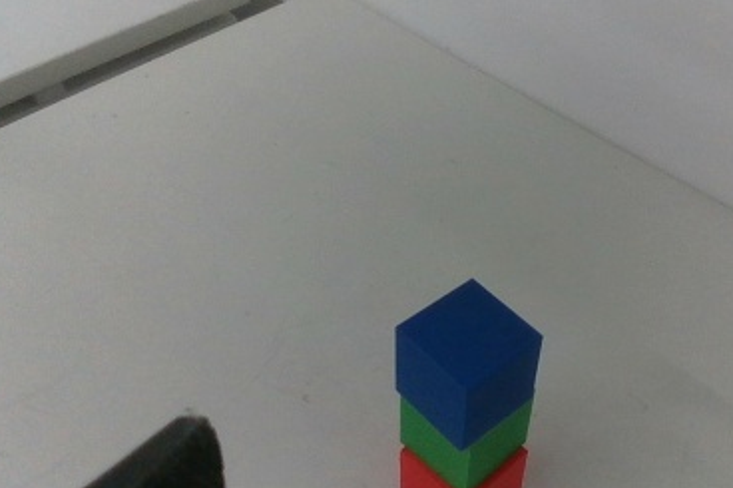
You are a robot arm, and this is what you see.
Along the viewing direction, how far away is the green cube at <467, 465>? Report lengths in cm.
Its depth is about 44.4 centimeters.
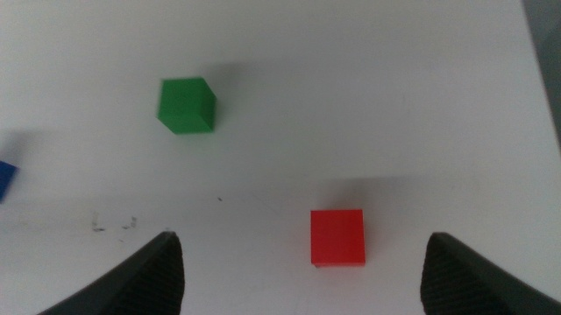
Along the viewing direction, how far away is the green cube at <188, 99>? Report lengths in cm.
Its depth is about 45.0 centimeters.
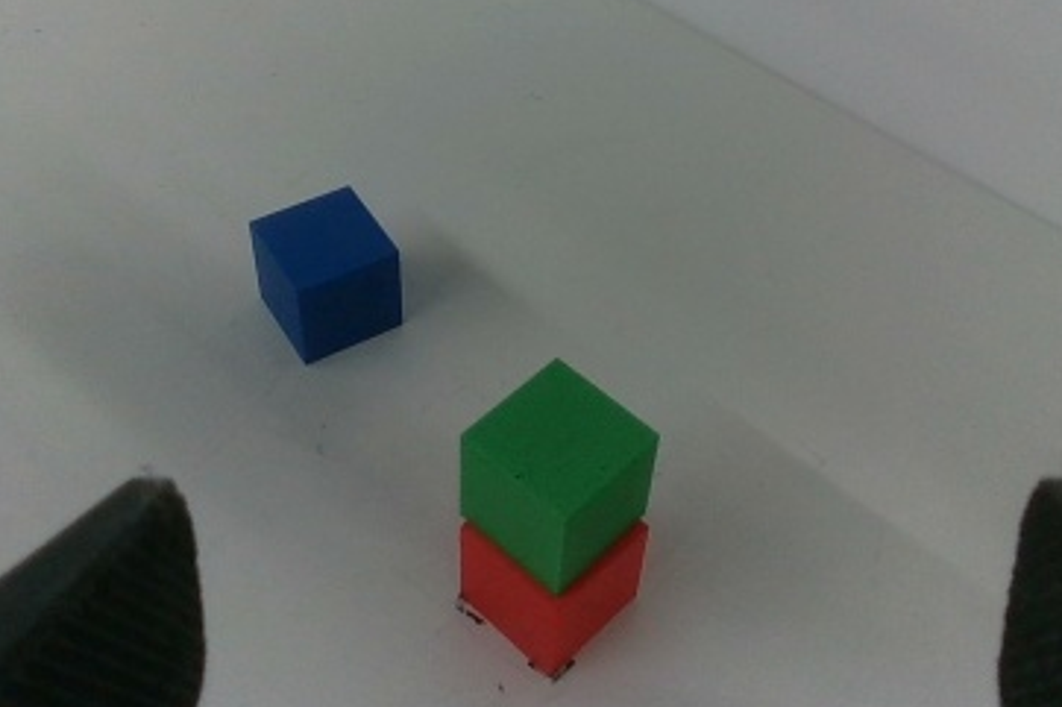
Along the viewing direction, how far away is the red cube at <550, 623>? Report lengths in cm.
Its depth is about 47.9 centimeters.
